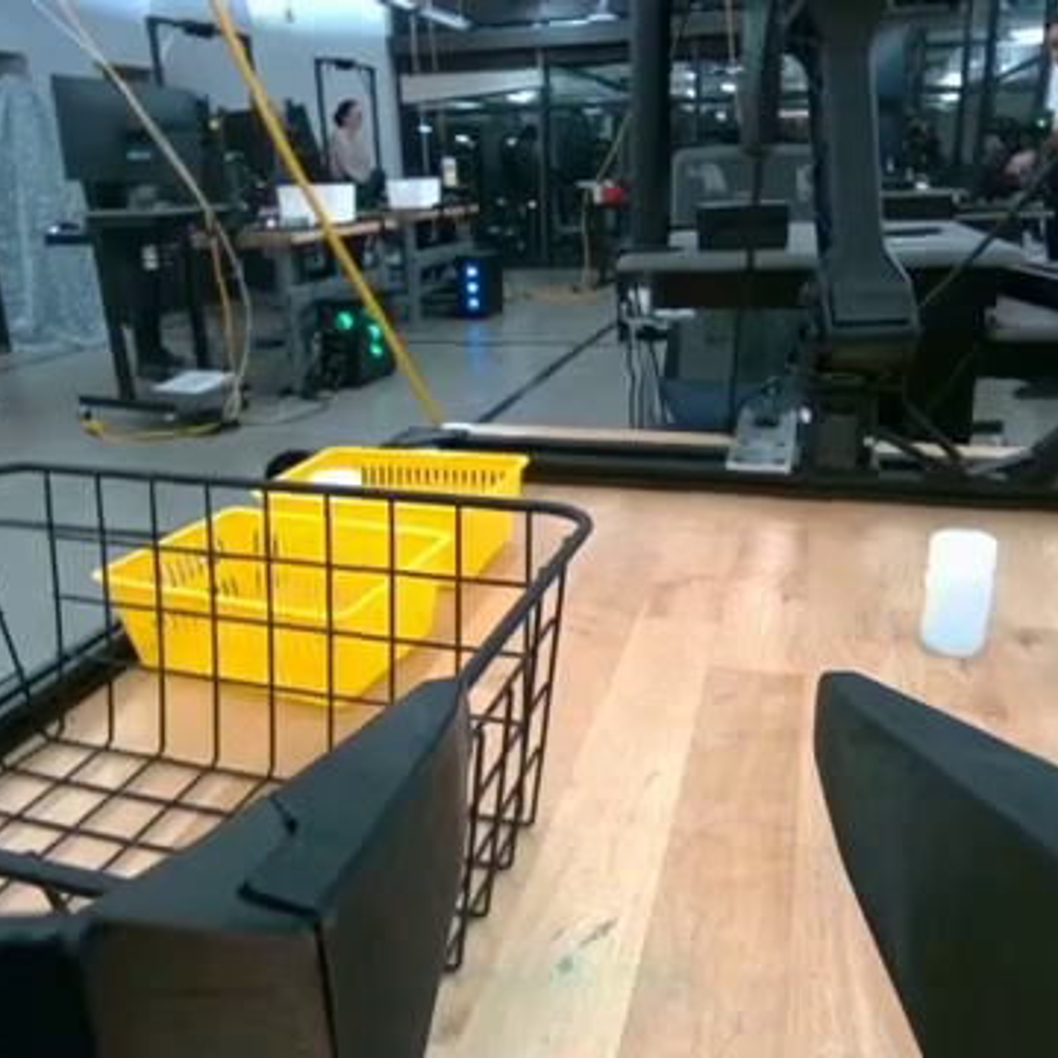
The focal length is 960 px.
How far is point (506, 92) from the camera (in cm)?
504.5
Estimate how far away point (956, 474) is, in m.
0.741
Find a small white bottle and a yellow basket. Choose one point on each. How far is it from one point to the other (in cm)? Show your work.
Small white bottle: pixel (965, 553), depth ≈ 49.9 cm
Yellow basket: pixel (154, 571), depth ≈ 46.0 cm
Difference in the image plane ≈ 41.0 cm
Depth difference = 49.9 − 46.0 = 3.9 cm
Total distance = √(difference in the image plane² + depth difference²) = √(41.0² + 3.9²) = 41.2 cm
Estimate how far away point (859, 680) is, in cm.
10.1
